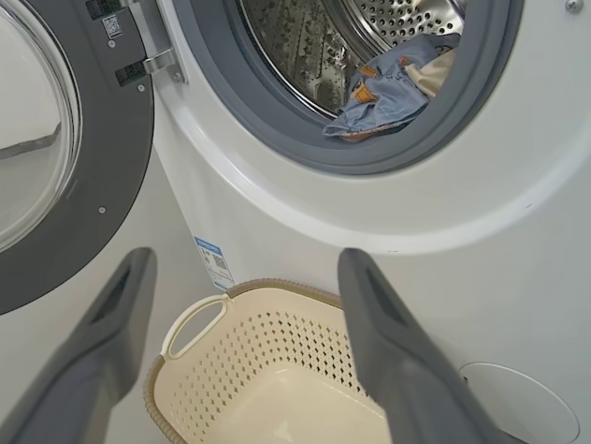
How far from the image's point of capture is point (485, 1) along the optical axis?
282 mm

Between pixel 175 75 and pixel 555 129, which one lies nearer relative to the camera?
pixel 555 129

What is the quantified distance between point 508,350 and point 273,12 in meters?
0.44

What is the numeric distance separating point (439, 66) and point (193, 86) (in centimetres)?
26.5

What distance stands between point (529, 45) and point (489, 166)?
92mm

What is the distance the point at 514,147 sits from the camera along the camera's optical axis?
1.082 feet

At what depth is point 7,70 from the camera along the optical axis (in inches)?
15.66

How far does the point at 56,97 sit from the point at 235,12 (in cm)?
21.3

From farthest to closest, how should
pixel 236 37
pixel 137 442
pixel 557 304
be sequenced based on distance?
1. pixel 137 442
2. pixel 236 37
3. pixel 557 304

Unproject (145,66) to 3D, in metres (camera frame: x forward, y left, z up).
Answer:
(0.481, 0.166, 0.173)

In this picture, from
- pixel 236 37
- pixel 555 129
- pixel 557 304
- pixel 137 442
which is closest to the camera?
pixel 555 129

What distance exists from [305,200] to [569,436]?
31.5cm

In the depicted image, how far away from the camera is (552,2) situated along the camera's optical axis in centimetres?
26.5

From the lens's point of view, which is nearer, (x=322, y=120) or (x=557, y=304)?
(x=557, y=304)

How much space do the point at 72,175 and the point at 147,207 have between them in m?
0.59

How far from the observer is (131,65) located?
1.537 ft

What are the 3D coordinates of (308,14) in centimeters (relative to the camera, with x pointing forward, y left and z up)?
(63.5, -1.9, 29.4)

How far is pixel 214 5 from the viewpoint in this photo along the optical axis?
1.511 ft

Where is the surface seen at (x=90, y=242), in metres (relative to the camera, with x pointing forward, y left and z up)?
(0.512, 0.239, -0.025)

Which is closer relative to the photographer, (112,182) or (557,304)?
(557,304)

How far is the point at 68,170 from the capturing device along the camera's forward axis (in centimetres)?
46.6

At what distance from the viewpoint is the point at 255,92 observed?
1.621 feet

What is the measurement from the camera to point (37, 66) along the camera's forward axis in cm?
41.2
